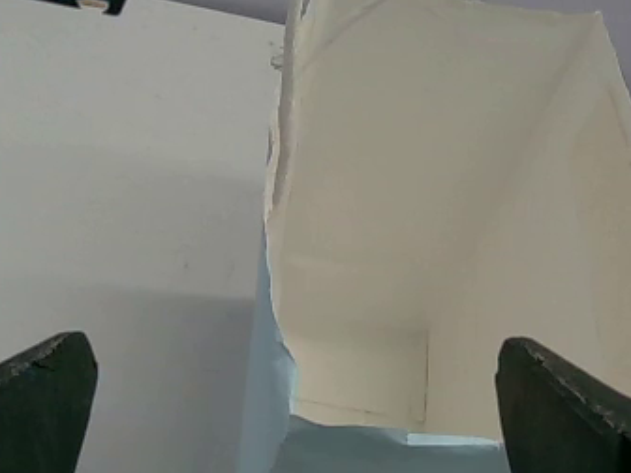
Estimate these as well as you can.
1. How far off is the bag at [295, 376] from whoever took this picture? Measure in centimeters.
About 18.6 cm
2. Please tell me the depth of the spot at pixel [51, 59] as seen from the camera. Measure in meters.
About 0.623 m
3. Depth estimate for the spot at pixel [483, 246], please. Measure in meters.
About 0.406 m
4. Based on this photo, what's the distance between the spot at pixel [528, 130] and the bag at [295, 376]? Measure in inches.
About 8.2 in
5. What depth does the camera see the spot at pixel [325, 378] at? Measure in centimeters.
About 47.8 cm
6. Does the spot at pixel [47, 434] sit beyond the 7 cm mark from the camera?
Yes
